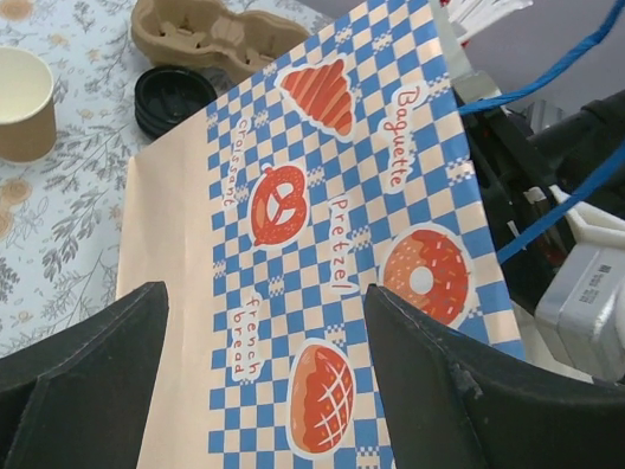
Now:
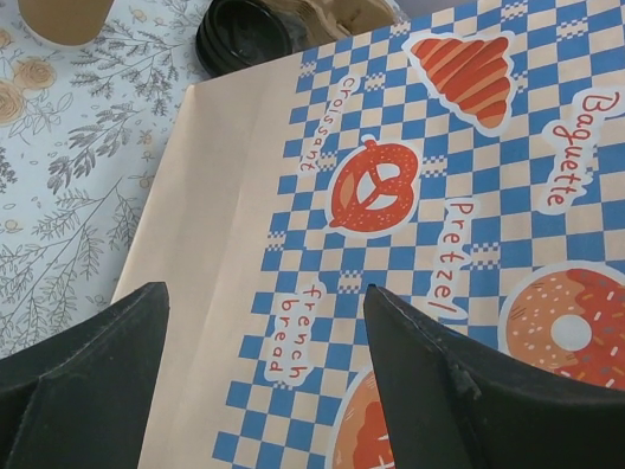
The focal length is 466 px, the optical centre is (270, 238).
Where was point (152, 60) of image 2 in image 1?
[105, 147]
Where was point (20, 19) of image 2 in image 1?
out of view
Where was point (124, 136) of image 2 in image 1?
[97, 216]
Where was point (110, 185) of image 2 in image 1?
[94, 259]
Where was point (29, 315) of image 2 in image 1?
hidden
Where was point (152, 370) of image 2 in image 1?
on the gripper
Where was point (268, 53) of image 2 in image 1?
[199, 106]
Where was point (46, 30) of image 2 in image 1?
[11, 156]
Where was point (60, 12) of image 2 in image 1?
[14, 140]
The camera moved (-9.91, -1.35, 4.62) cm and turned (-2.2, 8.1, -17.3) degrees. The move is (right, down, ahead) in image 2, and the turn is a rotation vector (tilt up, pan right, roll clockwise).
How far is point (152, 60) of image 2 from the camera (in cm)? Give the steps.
Match in image 1: (105, 147)
Lens distortion: small
Corrected for the turn = (105, 147) rotated by (2.2, -8.1, 17.3) degrees = (66, 64)
Shift in x = 66 − 152 = -86 px
Pixels from centre = 66 − 270 = -204 px
Depth = (focal length × move right − pixels from centre × move ahead) ÷ shift = (466 × (-9.91) − (-204) × 4.62) ÷ (-86) = (-4618.06 − (-942.48)) ÷ (-86) = -3675.58 ÷ (-86) = 42.7 cm
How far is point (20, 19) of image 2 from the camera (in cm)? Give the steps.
Match in image 1: out of view, so can't triangulate
Estimated depth ≈ 38.5 cm
